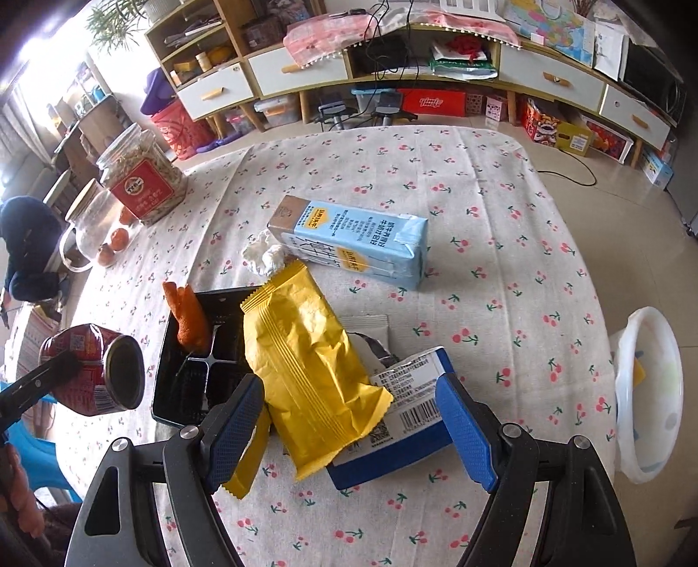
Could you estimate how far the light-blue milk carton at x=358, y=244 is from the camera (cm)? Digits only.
16.9
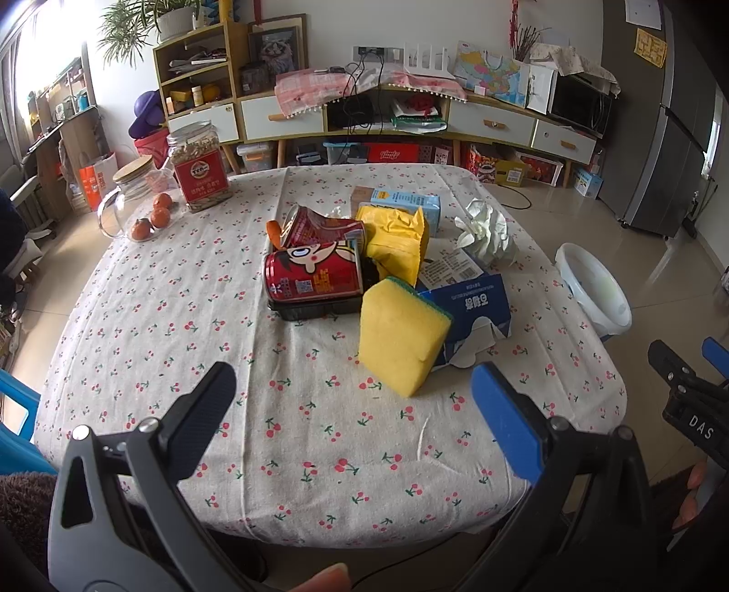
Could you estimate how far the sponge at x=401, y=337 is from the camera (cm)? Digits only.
17.9
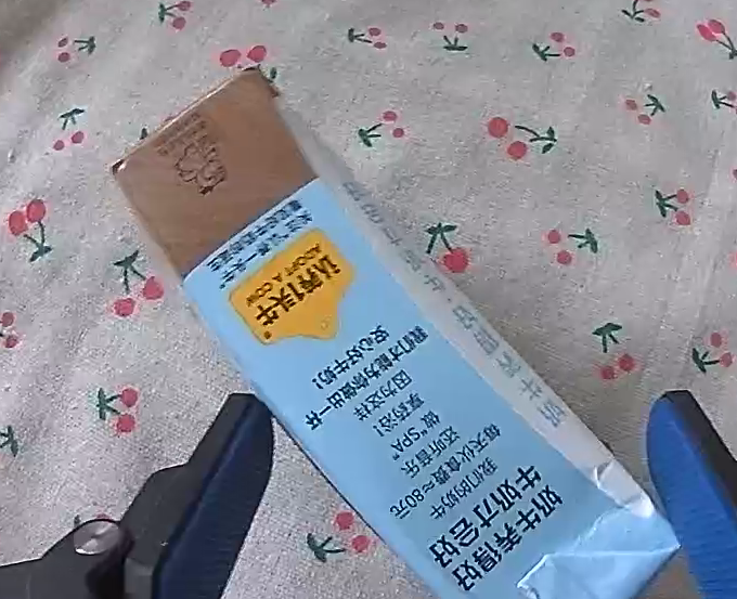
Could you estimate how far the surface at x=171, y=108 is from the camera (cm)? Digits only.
17.2
